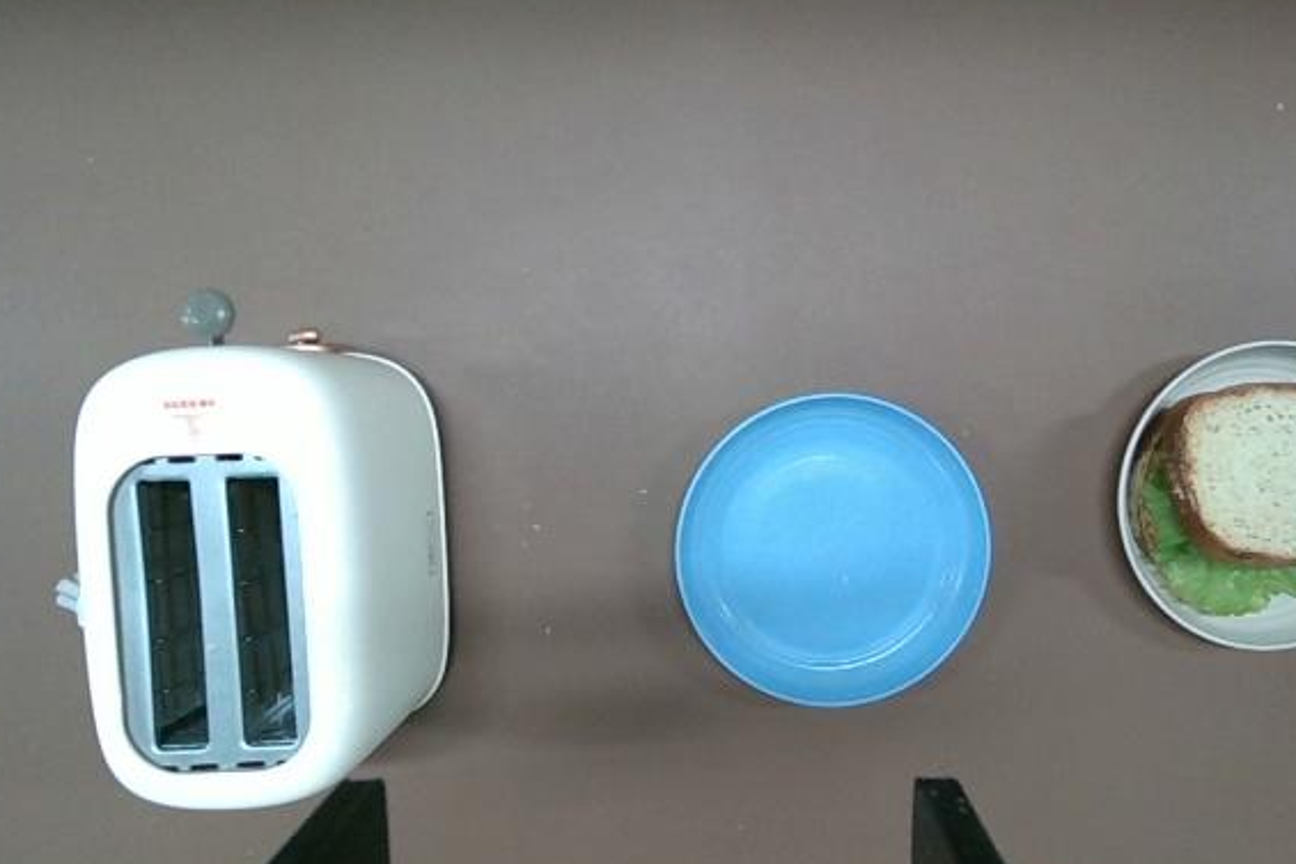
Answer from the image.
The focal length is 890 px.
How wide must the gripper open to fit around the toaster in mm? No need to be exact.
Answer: 191
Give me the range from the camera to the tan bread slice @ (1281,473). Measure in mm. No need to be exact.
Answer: 514
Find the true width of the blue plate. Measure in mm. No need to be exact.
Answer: 199
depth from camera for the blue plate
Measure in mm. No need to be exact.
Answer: 577
